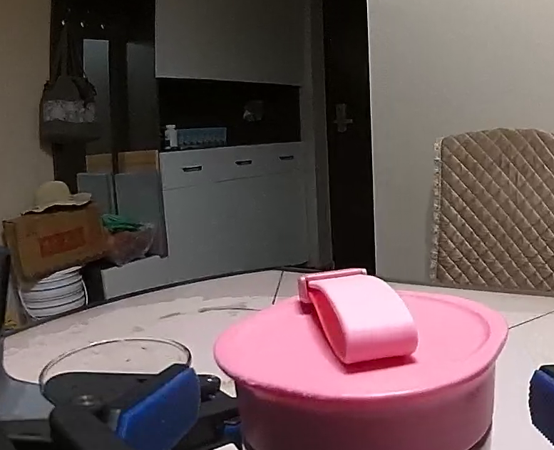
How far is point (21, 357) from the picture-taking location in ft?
1.73

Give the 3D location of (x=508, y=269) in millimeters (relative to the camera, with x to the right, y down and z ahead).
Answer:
(555, 107, 1194)

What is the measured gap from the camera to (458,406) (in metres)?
0.12

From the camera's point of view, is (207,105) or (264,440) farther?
(207,105)

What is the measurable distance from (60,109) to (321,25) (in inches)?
69.38

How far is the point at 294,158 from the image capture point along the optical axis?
3.27m

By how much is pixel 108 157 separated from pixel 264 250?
3.434 feet

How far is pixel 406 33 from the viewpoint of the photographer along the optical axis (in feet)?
4.74

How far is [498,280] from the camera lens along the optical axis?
1.21 meters

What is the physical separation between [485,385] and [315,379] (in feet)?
0.15

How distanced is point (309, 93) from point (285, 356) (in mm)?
3288

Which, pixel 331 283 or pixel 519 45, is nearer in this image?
pixel 331 283

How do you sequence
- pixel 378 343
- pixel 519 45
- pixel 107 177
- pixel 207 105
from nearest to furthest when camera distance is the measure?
pixel 378 343
pixel 519 45
pixel 107 177
pixel 207 105

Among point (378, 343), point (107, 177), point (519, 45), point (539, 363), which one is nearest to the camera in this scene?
point (378, 343)

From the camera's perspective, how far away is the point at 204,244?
2.72 m

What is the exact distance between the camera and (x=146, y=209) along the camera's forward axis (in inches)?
100.17

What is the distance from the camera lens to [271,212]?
3.12 meters

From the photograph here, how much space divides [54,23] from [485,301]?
2.42 m

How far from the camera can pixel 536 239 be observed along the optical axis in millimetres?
1152

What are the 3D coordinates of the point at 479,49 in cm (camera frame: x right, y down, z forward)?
(53.3, -48.3, 131.4)

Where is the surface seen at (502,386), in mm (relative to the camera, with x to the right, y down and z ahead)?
(178, 130, 386)

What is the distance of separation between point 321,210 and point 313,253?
0.937 feet

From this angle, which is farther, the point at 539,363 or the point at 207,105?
the point at 207,105
